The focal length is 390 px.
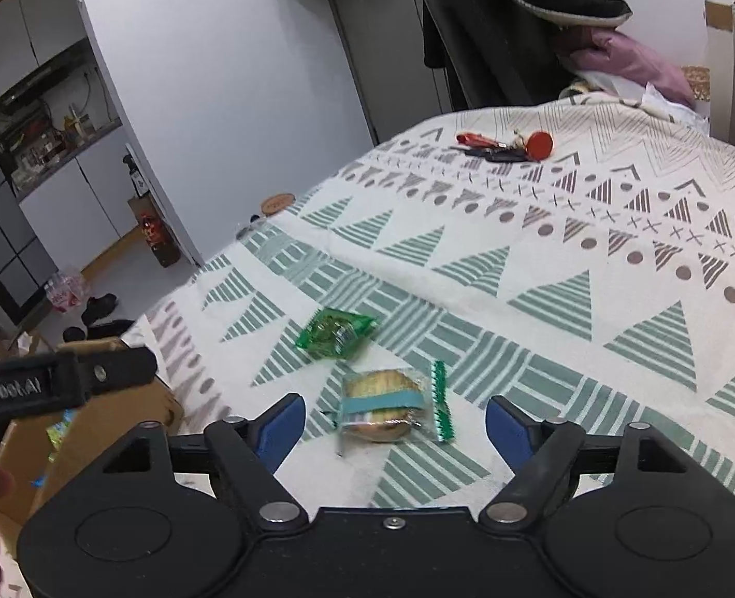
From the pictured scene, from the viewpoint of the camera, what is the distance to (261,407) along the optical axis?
0.970 ft

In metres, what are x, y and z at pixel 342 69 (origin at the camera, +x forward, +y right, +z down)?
(1.460, -0.125, -0.989)

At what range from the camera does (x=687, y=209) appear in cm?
28.5

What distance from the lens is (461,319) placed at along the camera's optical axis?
0.956 feet

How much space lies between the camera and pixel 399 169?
21.19 inches

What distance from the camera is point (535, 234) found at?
0.341 metres

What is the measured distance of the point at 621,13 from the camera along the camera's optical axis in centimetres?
44.2

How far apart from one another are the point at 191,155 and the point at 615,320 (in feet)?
4.615

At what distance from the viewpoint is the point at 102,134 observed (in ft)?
6.128

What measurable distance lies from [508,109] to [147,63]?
3.927ft

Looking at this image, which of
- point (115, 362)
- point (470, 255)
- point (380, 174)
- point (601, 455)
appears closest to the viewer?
point (601, 455)

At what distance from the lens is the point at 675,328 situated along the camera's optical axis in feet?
0.678

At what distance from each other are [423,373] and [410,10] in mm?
1328

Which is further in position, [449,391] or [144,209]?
[144,209]

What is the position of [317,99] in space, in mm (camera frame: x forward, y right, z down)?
(1460, -219, -832)

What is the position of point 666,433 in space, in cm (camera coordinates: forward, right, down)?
(16.2, 16.9, 7.7)

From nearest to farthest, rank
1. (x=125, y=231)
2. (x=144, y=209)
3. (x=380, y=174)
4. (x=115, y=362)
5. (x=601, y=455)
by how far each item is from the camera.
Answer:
1. (x=601, y=455)
2. (x=115, y=362)
3. (x=380, y=174)
4. (x=144, y=209)
5. (x=125, y=231)

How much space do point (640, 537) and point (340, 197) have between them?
529 millimetres

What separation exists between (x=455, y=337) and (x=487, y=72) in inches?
24.01

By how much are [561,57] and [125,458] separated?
0.938 meters

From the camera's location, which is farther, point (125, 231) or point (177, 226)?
point (125, 231)

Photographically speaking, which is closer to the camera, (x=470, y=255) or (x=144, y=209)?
(x=470, y=255)

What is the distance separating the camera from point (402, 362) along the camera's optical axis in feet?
0.934
